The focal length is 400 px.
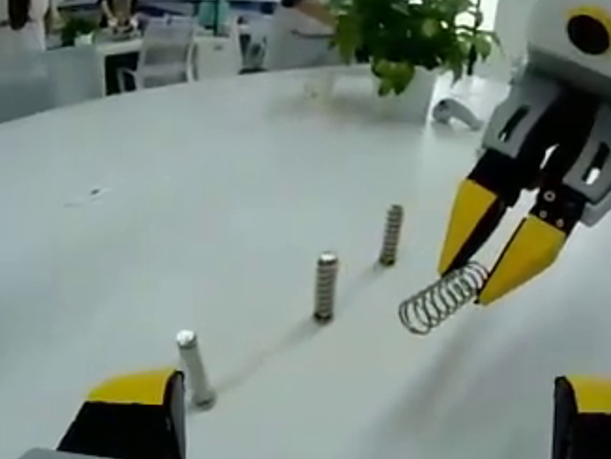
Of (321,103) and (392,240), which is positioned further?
(321,103)

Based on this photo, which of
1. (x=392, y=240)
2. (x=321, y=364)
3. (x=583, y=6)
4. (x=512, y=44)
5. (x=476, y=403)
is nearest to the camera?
(x=583, y=6)

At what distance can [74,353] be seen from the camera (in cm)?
24.5

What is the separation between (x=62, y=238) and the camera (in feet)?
1.21

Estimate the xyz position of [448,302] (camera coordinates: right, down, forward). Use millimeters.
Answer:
(64, 34, 170)

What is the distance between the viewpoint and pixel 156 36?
2.48 meters

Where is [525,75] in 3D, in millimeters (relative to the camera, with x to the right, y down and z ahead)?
(122, -87, 187)

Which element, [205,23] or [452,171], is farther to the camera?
[205,23]

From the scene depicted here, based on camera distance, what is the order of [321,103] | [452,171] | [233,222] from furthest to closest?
[321,103], [452,171], [233,222]

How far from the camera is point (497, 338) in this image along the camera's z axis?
272 millimetres

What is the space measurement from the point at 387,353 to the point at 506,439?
0.10 m

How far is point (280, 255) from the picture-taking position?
367 millimetres

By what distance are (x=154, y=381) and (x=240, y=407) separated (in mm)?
136

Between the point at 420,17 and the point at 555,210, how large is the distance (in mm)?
707

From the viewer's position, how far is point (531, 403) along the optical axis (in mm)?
214

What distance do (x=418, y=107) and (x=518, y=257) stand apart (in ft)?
2.42

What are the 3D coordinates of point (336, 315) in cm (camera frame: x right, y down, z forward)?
(2.2, 6.6, 29.9)

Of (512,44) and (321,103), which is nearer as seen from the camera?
(321,103)

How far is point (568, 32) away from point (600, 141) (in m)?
0.06

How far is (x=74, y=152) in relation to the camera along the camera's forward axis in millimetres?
588

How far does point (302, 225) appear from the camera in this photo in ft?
1.37

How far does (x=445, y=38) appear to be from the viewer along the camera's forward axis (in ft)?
2.37

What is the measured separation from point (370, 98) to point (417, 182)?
0.57 metres
